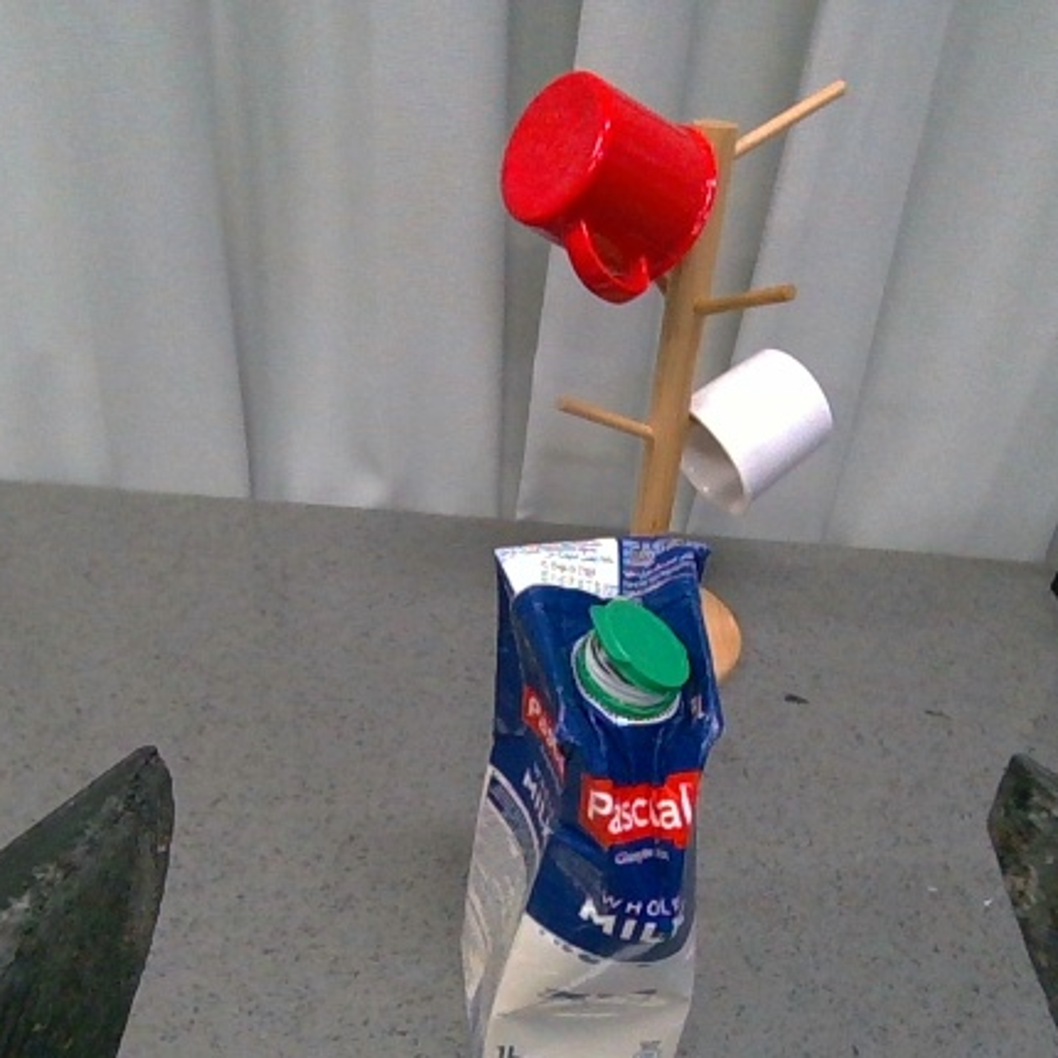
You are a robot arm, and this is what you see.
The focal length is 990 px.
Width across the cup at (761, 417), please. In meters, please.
0.061 m.

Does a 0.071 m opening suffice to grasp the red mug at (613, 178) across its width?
No.

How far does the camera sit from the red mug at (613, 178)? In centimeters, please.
40.3 cm.

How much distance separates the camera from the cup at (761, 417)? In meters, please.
0.517 m.

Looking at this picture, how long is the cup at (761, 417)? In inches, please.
3.4 in.

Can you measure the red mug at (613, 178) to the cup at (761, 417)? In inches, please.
6.5 in.

